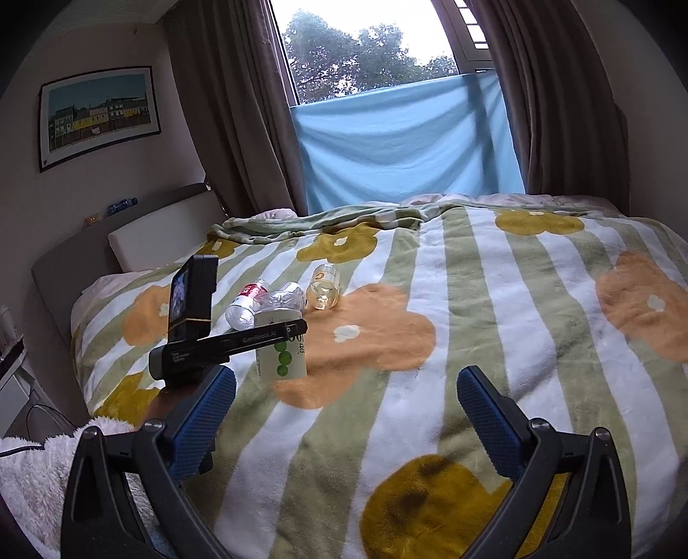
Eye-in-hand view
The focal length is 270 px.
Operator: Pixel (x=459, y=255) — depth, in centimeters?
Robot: ~50.7cm
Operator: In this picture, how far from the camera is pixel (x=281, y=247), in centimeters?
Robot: ~86.3cm
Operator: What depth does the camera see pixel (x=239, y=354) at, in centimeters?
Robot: ~41.2cm
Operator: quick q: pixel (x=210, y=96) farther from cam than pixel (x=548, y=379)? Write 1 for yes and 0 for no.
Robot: 1
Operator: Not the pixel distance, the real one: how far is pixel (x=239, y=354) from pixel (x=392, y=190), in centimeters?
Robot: ~107.4cm
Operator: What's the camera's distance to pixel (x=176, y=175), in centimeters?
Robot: ~114.5cm
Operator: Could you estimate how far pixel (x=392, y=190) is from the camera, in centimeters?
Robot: ~120.0cm
